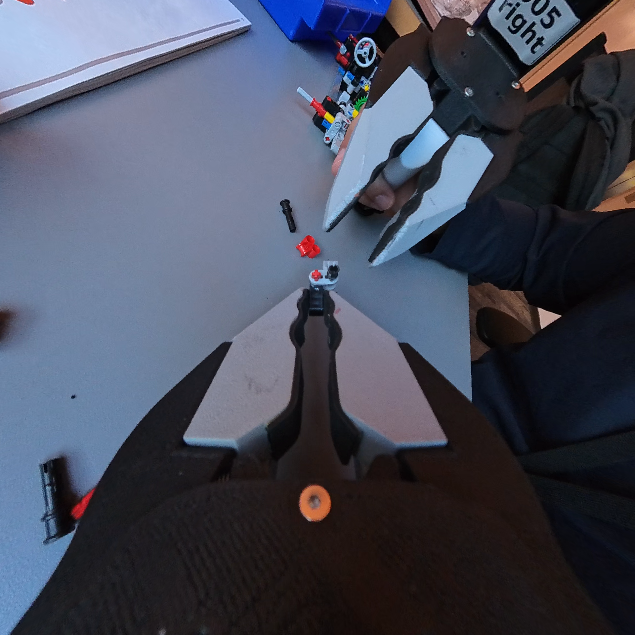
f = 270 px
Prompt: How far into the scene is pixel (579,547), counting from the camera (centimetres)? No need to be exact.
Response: Around 18 centimetres.

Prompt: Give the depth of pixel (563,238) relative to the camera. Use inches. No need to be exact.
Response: Around 13 inches.

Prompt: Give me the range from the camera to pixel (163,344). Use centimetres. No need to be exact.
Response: Around 13 centimetres.

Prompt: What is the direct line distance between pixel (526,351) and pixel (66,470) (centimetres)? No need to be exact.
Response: Around 37 centimetres.

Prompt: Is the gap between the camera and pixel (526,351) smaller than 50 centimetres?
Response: Yes.

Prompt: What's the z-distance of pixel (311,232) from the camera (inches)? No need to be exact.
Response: Around 8 inches.

